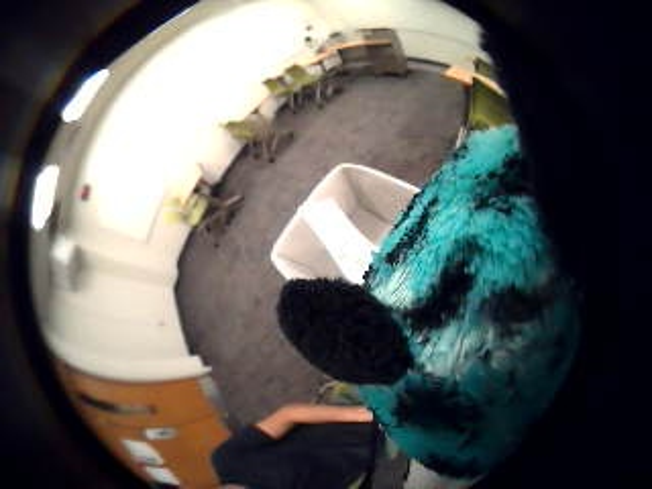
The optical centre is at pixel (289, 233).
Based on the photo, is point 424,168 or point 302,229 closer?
point 302,229

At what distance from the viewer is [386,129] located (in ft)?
4.225

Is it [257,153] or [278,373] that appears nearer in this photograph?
[278,373]

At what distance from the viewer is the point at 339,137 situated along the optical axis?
151.5 cm

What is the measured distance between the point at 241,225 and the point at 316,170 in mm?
979

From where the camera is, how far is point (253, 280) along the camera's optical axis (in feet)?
4.483

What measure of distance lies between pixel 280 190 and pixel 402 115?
1.693m

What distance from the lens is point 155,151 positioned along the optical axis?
1510 mm

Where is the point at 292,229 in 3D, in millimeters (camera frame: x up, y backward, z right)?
(10, -311, 5)

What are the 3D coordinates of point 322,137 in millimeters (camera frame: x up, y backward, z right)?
(1116, -1618, 379)

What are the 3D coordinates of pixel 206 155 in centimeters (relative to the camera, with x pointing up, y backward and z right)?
(117.2, -202.7, -123.7)

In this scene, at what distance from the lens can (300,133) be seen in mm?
1831

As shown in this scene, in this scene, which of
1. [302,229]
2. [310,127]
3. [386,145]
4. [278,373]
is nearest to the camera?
[302,229]

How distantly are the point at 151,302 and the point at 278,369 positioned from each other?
2076 mm

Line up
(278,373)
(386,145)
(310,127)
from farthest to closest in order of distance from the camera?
(310,127) > (386,145) > (278,373)

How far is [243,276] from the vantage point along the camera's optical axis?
1.434m

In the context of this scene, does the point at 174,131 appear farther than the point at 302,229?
Yes

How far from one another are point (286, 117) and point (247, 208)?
5.626ft

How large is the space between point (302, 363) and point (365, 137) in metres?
2.098

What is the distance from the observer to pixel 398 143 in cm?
117.6

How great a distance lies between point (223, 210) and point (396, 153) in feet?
6.235

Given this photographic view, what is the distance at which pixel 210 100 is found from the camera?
1.655m

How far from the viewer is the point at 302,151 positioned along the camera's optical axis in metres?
1.672
